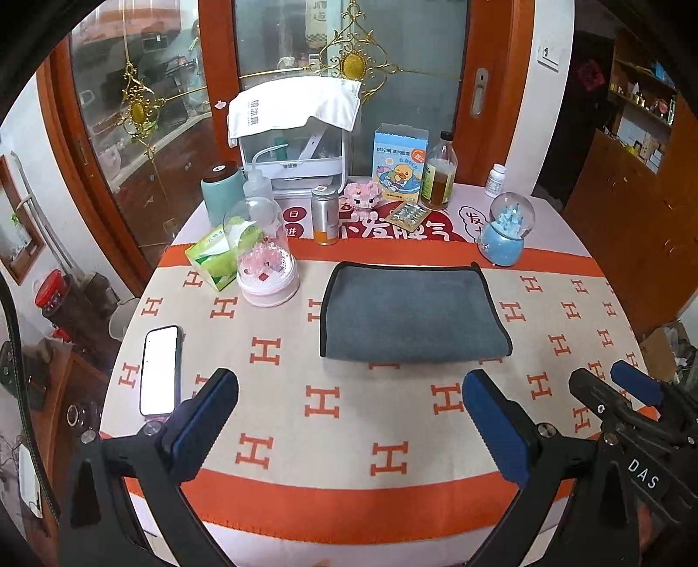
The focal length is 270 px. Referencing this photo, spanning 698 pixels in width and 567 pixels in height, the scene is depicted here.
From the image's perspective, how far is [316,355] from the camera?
15.08 inches

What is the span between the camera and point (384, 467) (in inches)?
11.16

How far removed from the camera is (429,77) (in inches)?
20.35

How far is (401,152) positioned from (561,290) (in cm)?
48.4

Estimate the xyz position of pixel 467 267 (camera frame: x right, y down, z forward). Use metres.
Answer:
(0.225, -0.053, 0.469)

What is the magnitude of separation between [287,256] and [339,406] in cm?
25.3

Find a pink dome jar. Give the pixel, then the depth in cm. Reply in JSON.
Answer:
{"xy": [266, 257], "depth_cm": 39.6}

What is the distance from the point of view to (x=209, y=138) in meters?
0.69

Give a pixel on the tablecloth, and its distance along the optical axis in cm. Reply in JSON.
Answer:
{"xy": [349, 436], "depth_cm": 31.0}

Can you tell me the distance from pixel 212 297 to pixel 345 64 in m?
0.64

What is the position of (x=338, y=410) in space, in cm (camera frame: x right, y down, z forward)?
(-1.1, 15.1, 33.3)

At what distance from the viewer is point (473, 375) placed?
102mm

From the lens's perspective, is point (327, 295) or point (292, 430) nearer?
point (292, 430)

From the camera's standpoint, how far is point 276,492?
0.850 ft

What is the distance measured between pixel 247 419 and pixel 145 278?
124.7 centimetres

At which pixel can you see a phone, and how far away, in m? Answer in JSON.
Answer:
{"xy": [159, 370], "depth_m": 0.342}

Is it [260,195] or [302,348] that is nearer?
[302,348]

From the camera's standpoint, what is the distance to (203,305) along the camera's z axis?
1.429ft

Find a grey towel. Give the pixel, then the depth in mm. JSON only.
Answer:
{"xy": [410, 312], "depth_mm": 417}

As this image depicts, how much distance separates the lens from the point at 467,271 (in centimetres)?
46.4

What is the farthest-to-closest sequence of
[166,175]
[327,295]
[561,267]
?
[166,175], [561,267], [327,295]
